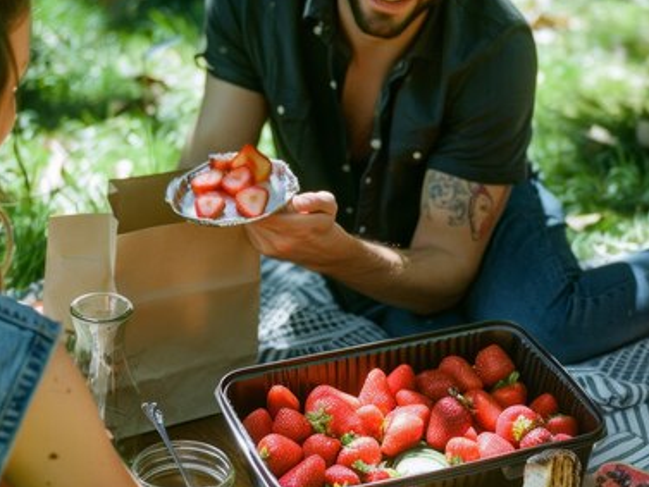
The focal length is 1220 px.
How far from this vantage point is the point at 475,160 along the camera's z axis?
2587 millimetres

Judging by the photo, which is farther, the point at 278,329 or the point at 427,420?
the point at 278,329

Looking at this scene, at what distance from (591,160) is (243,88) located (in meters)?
1.35

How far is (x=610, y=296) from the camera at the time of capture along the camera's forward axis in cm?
272

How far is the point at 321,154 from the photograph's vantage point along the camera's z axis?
2.75 metres

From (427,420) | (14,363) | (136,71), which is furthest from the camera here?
(136,71)

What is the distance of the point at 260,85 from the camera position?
2.74 m

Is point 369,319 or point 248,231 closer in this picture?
point 248,231

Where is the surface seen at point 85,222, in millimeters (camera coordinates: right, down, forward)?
(-409, -36, 2109)

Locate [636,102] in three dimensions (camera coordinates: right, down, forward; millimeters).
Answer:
(995, -451, 3874)

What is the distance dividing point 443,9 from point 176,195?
762 millimetres

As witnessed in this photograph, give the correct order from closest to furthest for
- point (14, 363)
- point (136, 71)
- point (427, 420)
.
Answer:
point (14, 363)
point (427, 420)
point (136, 71)

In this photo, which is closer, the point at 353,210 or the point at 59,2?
the point at 353,210

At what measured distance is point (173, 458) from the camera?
2027mm

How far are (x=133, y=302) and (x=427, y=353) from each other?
21.3 inches

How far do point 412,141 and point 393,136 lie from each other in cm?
4

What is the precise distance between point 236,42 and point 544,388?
1.05 meters

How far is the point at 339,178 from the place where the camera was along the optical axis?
9.07ft

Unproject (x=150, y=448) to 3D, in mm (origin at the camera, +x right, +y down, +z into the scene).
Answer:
(-290, 342, 2055)

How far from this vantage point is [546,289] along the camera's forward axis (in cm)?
272

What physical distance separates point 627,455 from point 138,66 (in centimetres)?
224

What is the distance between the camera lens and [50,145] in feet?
11.7

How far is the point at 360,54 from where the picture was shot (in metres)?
2.66
